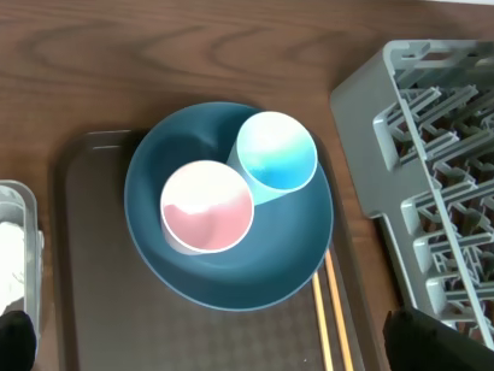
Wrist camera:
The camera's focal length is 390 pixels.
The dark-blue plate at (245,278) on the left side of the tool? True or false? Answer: false
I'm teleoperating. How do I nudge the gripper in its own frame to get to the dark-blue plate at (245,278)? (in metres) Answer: 0.033 metres to the right, then 0.174 metres down, then 0.237 metres forward
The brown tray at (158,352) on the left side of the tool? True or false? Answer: true
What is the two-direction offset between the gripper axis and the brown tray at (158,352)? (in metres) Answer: 0.047 metres to the left, then 0.214 metres down
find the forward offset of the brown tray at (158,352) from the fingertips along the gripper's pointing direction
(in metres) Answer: 0.182 metres
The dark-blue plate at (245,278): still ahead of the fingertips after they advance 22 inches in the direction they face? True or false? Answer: false
